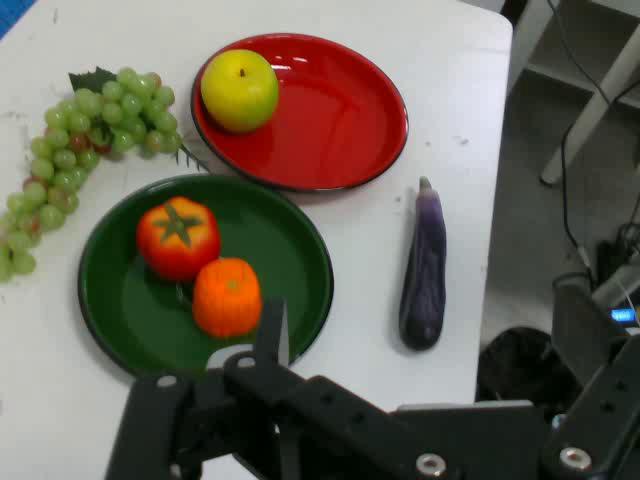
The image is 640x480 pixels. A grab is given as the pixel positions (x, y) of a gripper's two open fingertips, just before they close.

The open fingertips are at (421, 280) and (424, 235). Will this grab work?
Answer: No

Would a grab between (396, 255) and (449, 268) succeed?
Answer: Yes

